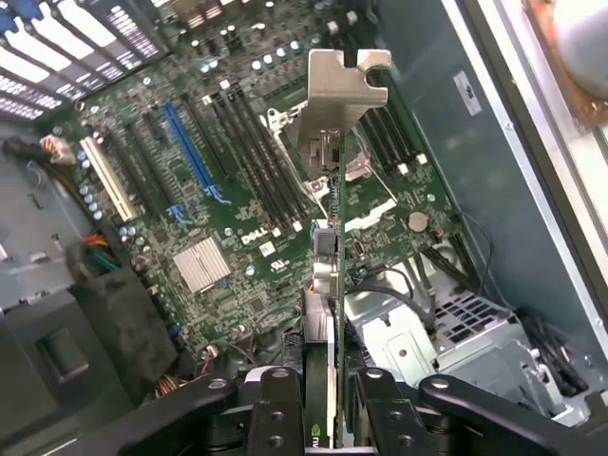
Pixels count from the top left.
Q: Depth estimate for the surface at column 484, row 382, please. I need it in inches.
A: 12 in
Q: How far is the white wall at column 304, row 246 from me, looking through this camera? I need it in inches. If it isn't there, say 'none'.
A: none
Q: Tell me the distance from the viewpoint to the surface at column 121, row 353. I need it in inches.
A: 11 in
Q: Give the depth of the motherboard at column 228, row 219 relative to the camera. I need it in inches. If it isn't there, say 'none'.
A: 15 in
